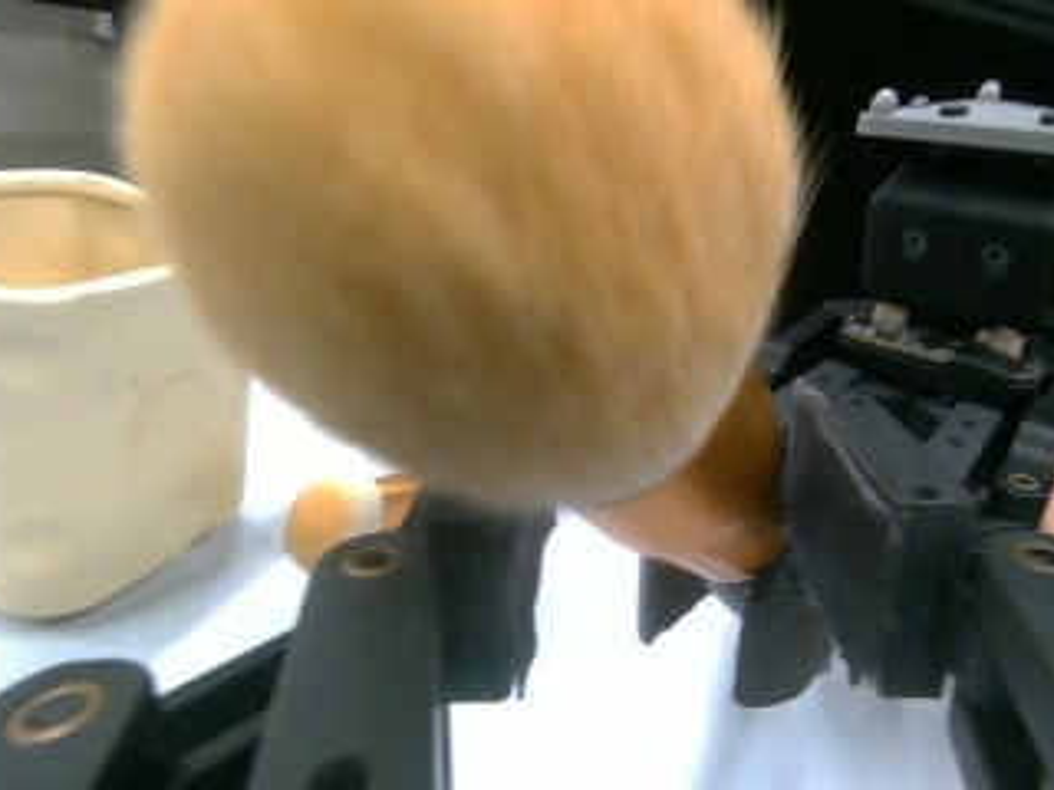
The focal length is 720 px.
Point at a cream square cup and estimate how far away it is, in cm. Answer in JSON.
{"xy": [74, 386], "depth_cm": 17.4}
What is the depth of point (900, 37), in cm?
86.4
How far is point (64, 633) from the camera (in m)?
0.209
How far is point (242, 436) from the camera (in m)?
0.242
